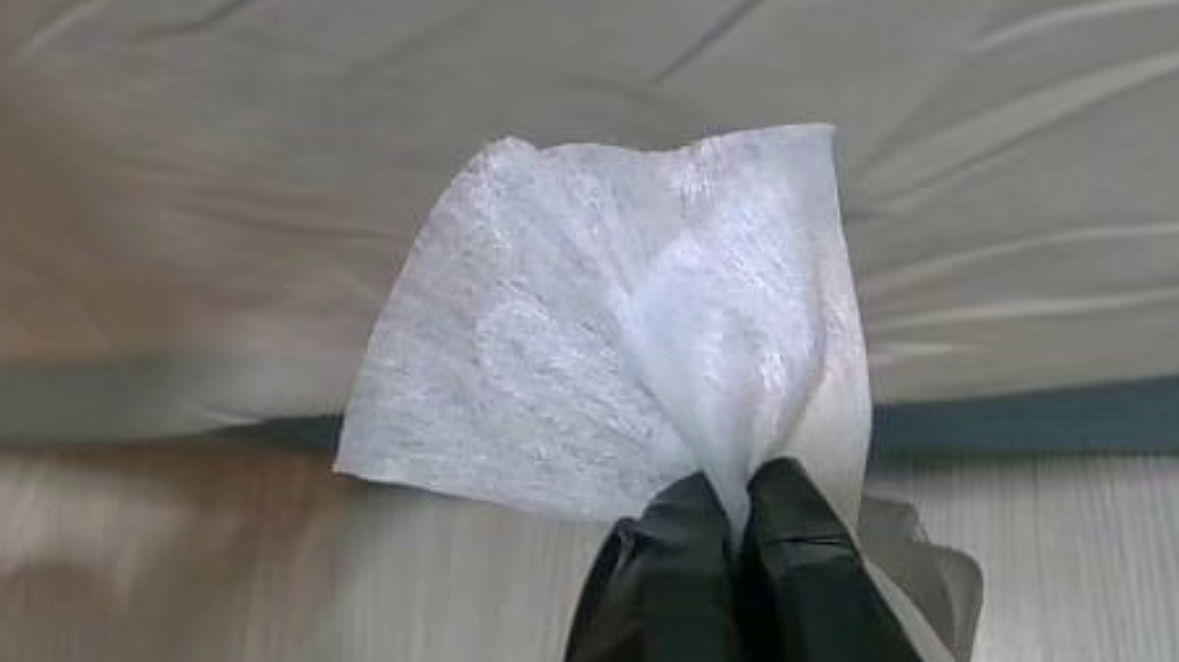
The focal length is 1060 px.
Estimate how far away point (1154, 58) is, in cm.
22.1
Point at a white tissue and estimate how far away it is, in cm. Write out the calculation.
Location: (619, 332)
Endpoints: (368, 348), (858, 325)
Size in the image = √((858 − 368)² + (348 − 325)²) = 491 px
Real size ≈ 5.7 cm
Distance = focal length × real size / size in the image = 1060 × 5.7 / 491 = 12.3 cm
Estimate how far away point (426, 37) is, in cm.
22.1
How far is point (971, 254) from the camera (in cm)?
29.0
